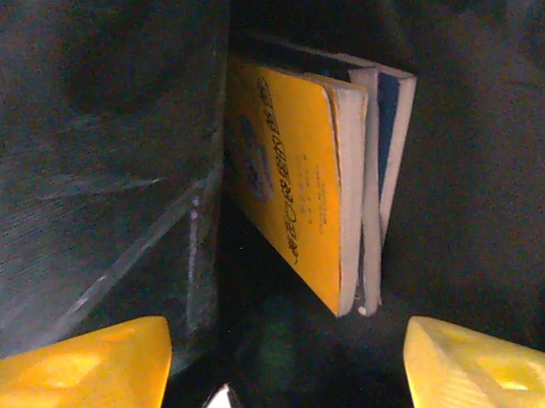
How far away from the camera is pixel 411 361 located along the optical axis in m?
0.09

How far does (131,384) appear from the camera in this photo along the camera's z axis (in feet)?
0.24

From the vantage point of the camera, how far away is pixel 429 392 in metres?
0.08

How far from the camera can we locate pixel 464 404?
0.212ft

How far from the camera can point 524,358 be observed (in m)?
0.07

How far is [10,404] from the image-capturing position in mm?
61

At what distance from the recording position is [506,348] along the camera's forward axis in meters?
0.07

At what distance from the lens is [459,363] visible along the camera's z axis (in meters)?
0.07

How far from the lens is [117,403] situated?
0.225ft
